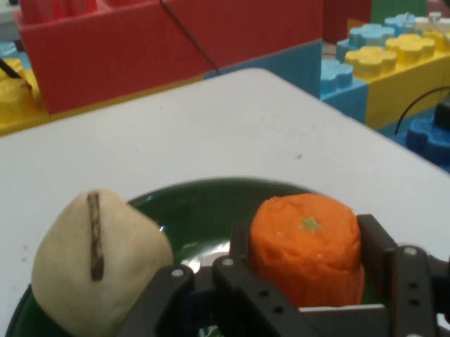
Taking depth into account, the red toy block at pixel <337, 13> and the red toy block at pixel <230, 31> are 156 centimetres apart.
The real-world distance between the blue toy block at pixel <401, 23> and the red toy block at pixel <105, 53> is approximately 101 centimetres.
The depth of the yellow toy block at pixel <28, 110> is 76 centimetres.
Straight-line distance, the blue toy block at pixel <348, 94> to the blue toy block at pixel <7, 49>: 82 centimetres.
